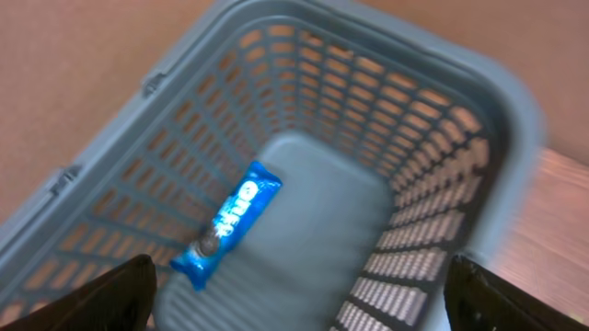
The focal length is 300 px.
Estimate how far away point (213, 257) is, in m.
0.424
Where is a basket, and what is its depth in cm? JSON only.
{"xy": [309, 86], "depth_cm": 38.1}
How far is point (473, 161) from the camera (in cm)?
25.9
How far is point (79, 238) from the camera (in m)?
0.254
